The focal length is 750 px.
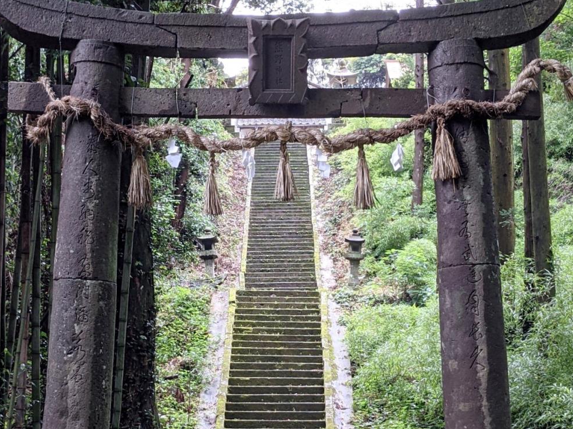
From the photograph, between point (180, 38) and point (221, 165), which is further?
point (221, 165)

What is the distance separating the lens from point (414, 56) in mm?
22134

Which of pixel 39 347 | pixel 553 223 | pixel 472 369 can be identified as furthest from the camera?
pixel 553 223

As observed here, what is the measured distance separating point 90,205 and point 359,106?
1899 millimetres

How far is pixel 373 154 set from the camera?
2073cm

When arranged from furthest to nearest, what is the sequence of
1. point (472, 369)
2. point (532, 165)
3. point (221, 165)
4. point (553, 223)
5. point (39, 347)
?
point (221, 165), point (553, 223), point (532, 165), point (39, 347), point (472, 369)

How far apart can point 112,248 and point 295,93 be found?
1.57 m

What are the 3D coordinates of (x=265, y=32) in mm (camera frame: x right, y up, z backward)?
(-139, 1221, -4974)

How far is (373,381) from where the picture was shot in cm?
1139

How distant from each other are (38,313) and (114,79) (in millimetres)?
1889

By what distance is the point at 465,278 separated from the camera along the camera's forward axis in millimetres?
4715

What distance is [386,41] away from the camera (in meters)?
4.97

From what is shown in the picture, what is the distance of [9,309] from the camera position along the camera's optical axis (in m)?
5.94

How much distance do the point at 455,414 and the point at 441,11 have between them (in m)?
2.59

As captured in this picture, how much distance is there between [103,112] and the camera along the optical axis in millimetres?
4810

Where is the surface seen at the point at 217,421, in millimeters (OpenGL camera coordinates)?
(-955, -2874, -10421)

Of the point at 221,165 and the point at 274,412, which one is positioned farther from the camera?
the point at 221,165

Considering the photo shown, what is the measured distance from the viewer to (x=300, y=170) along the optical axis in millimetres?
20885

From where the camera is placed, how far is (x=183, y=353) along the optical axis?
12460 millimetres

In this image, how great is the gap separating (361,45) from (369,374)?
7.46 m

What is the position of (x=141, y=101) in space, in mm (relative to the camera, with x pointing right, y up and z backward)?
(-997, 775, -5087)

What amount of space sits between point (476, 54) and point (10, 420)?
4.17 metres
